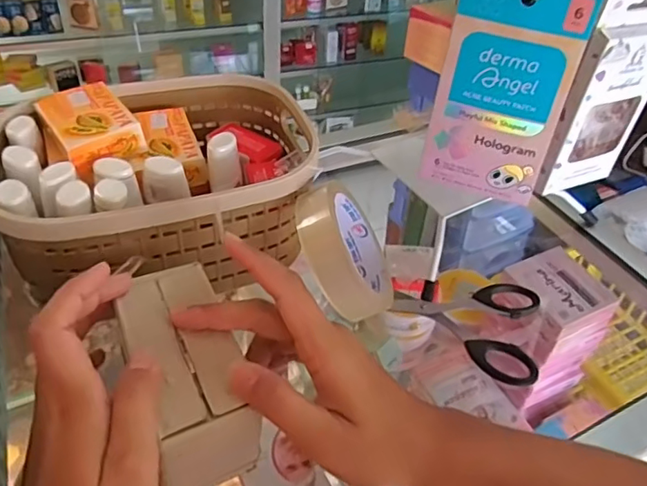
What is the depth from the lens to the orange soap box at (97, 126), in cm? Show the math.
Edge pixels: (46, 159), (142, 130)
Actual size across the view ≈ 7.2 cm
Size in the image = √((142 − 46)² + (159 − 130)²) = 100 px
Focal length ≈ 550 px
Distance from the camera = focal length × actual size / size in the image = 550 × 7.2 / 100 = 39.6 cm
